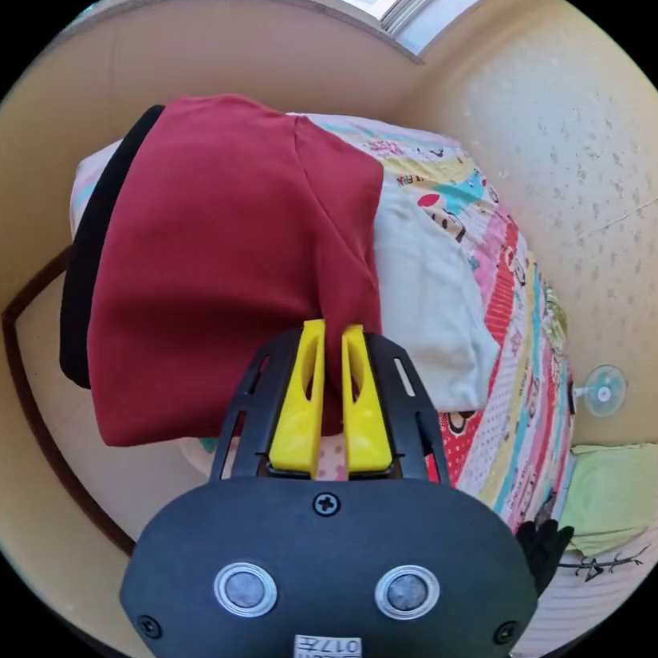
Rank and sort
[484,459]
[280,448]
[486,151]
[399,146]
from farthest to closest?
[486,151] > [399,146] > [484,459] > [280,448]

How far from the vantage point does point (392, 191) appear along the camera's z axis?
0.906 feet

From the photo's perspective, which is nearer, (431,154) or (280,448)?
(280,448)

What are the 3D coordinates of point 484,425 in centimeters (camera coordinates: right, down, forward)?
(31.0, 19.4, 36.0)

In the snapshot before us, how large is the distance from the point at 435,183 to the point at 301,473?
69.2 cm

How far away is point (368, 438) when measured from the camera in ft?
0.224

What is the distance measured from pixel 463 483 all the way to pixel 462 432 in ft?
0.323

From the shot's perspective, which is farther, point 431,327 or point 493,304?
point 493,304

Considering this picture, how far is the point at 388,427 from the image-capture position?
72mm

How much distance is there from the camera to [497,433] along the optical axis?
0.381 m

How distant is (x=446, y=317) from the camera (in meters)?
0.284

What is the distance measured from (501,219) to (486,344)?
94.2cm

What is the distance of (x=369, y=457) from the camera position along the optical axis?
0.063 metres

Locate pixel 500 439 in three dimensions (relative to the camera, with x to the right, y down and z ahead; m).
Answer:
(0.391, 0.255, 0.386)

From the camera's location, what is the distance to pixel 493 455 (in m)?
0.361

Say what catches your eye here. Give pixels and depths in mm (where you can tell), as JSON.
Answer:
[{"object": "black garment", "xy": [89, 249]}, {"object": "white garment", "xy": [428, 298], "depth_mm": 271}, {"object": "maroon shirt", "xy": [222, 257]}]

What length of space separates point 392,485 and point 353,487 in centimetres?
1.0

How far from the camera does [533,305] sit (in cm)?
74.7
